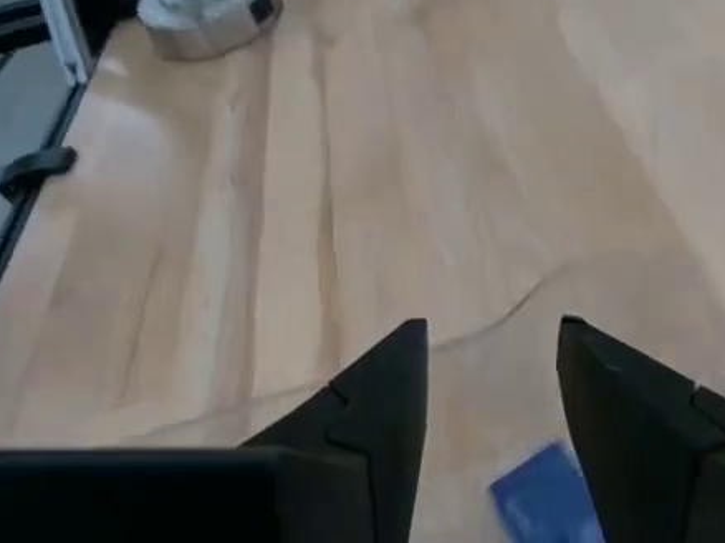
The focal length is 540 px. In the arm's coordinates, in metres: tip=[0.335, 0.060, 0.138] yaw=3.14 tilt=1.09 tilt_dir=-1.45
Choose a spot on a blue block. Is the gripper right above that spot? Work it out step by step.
Blue block: pixel (542, 499)
Spot straight below the gripper: (540, 506)
Offset right in the image ≈ 0.002 m
Offset up in the image ≈ 0.003 m
Image right, in the arm's axes = (cos(yaw), sin(yaw)) = (cos(3.14), sin(3.14)) = (-1.000, 0.002)
Image up, in the arm's axes = (-sin(yaw), cos(yaw)) = (-0.002, -1.000)
Move = offset right · image right + offset up · image up = 0.002 · (-1.000, 0.002) + 0.003 · (-0.002, -1.000) = (-0.002, -0.003) m
Goal = tip + move = (0.335, 0.060) + (-0.002, -0.003) = (0.333, 0.057) m
Distance to move = √((-0.002)² + (-0.003)²) = 0.004 m
Lined up (within 0.02 m)? 0.004 < 0.02, so yes
